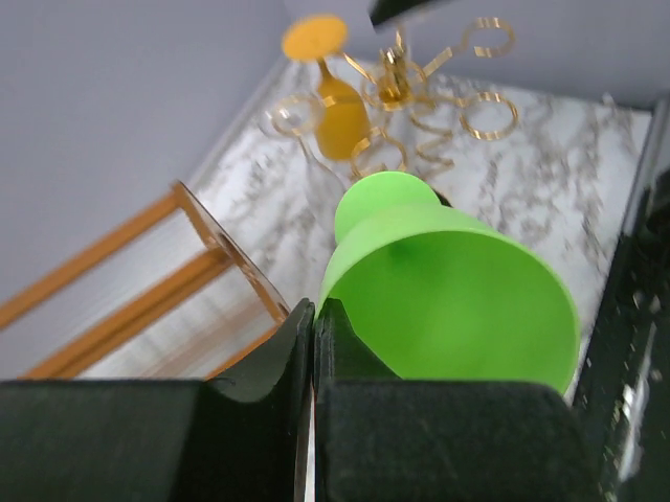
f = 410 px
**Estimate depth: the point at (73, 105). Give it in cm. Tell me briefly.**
About 58.5 centimeters.

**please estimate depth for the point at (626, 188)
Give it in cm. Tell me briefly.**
I'd estimate 62.9 centimeters.

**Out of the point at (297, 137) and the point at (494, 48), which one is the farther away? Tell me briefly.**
My answer is the point at (494, 48).

